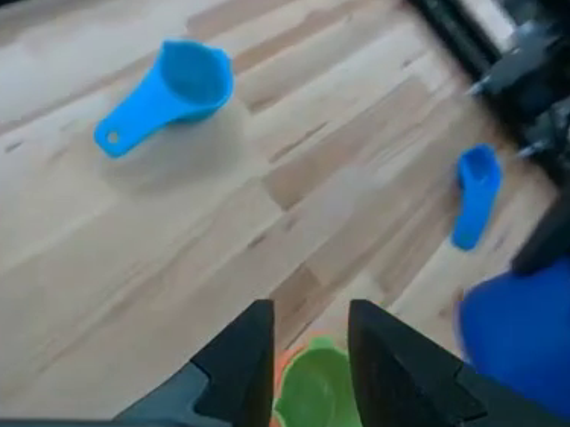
I need the actual distance from pixel (499, 243) to pixel (113, 345), not the on-screen one. (Unit: millimeters)
447 mm
Estimate how far from the lens pixel (113, 345) is. (Unit: millimeters)
344 mm
depth from camera for pixel (499, 243)
(Unit: millimeters)
581 mm
